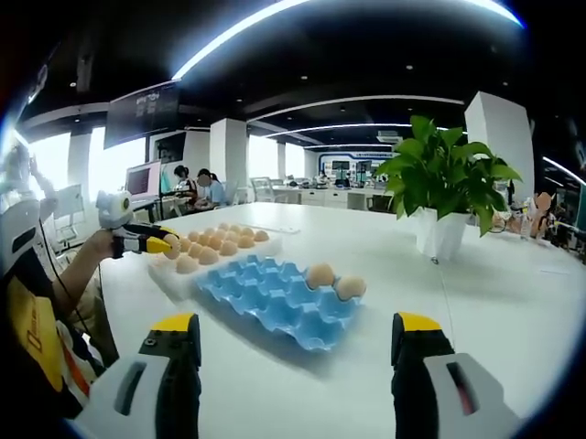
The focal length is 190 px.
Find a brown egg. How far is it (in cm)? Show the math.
Location: (320, 274)
Endpoints: (306, 278), (332, 272)
Size in pixels = sqrt((332 - 306)^2 + (278 - 272)^2) = 27 px
True size: about 3.9 cm
Depth = focal length * true size / size in pixels = 190 * 3.9 / 27 = 27.4 cm
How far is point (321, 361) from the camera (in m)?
0.170
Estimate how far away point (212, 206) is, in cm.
230.6
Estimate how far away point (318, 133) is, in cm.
537.9
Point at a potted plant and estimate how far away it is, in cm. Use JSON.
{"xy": [442, 178], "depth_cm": 32.5}
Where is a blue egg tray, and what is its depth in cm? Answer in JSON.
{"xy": [316, 306], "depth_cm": 21.4}
